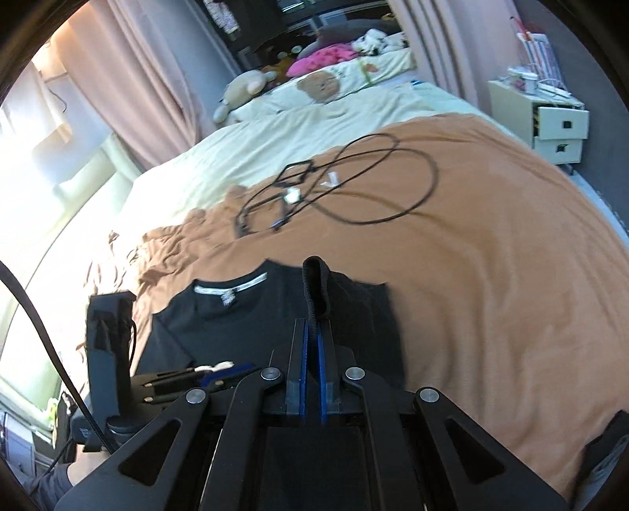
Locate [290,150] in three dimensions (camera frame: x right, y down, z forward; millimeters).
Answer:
(-59, -336, 668)

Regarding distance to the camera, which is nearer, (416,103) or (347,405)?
(347,405)

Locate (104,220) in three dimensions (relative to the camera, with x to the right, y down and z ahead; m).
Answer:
(-1.290, -0.299, 1.164)

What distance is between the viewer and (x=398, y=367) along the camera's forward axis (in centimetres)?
20.4

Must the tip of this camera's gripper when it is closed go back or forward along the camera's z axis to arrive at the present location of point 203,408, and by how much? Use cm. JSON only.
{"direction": "back", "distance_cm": 6.7}

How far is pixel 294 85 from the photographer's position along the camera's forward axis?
1.009 metres

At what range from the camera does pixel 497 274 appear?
0.690ft

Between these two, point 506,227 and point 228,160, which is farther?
point 228,160

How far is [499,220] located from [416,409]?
0.925ft

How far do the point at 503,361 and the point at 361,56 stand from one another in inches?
53.42

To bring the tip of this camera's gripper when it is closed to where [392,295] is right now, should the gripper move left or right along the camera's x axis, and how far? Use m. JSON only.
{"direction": "right", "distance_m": 0.084}

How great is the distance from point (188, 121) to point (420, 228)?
1.377 metres

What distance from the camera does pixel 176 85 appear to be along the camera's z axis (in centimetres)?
95.8

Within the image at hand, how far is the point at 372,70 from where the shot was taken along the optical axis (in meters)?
0.920

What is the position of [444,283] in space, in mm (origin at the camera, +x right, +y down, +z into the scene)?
(137, 16, 237)

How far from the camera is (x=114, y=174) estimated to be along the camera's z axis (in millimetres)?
1230

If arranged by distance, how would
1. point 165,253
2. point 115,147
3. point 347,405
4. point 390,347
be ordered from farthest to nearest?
point 115,147 > point 165,253 > point 390,347 > point 347,405

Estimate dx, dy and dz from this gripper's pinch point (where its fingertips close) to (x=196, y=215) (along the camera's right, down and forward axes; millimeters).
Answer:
(-320, -184, 513)

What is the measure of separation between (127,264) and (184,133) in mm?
846

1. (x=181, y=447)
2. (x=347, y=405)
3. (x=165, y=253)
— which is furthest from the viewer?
(x=165, y=253)

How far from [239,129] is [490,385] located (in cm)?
103.1

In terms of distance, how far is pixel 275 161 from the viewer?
0.662m

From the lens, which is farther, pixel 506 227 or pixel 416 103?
pixel 416 103

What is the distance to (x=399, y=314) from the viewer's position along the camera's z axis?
0.795 ft

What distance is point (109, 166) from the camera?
1.194 meters

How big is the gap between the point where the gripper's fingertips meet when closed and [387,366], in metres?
0.109

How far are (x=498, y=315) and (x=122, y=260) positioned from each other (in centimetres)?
111.3
